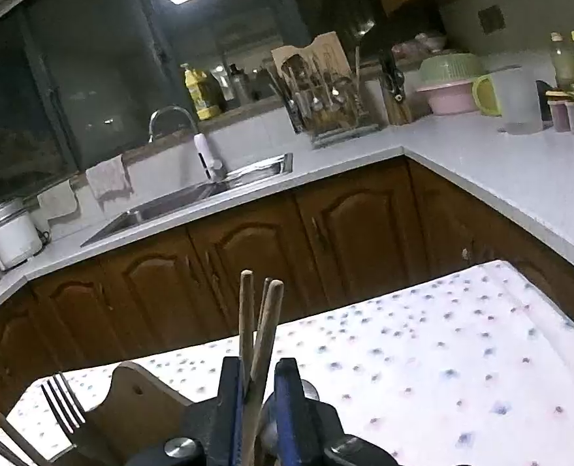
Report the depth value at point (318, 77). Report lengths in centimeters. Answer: About 140.9 cm.
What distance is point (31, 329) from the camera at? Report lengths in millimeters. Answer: About 1239 mm.
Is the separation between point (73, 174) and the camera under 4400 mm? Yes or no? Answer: Yes.
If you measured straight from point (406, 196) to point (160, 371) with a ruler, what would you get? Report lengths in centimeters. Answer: About 91.0 cm.
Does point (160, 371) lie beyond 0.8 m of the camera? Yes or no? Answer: No.
